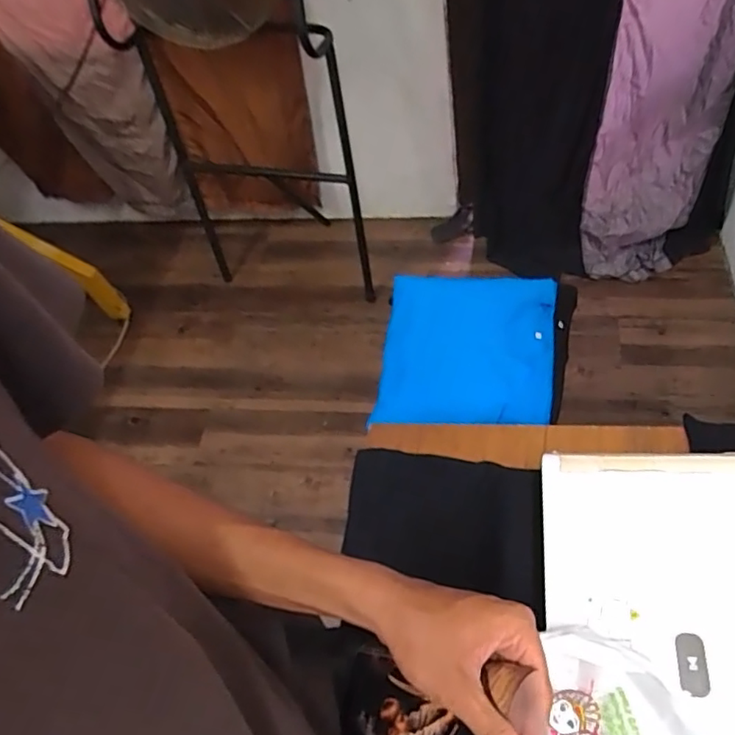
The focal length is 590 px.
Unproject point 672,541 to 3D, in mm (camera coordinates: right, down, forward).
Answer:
(289, 165, 514)

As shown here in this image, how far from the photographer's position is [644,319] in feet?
5.964

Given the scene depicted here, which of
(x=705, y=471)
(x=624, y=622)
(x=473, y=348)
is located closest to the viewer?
(x=624, y=622)

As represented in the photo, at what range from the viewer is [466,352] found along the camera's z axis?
46.41 inches

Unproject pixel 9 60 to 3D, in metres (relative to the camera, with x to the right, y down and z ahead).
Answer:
(-0.976, -0.847, 1.843)

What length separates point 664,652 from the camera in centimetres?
46.0

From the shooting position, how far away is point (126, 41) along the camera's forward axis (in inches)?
66.33

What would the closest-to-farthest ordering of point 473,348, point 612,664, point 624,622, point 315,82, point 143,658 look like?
point 143,658, point 612,664, point 624,622, point 473,348, point 315,82

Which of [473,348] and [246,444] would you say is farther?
[246,444]

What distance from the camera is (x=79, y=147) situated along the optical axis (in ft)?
6.727

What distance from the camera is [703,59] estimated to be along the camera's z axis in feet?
5.560

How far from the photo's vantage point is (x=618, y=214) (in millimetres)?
1899

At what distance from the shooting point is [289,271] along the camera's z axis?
221.2 cm

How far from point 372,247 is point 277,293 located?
370 mm

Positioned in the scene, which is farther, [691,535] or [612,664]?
[691,535]

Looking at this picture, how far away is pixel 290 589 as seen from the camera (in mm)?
381

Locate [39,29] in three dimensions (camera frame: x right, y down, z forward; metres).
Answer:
(-0.823, -0.864, 1.694)

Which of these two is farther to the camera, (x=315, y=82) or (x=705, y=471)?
(x=315, y=82)

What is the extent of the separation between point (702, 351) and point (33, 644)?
6.161 feet

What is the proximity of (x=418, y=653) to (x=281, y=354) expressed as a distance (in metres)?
1.679

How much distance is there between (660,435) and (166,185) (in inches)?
71.56

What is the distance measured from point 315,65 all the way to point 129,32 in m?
0.479

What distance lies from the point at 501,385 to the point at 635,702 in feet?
2.378
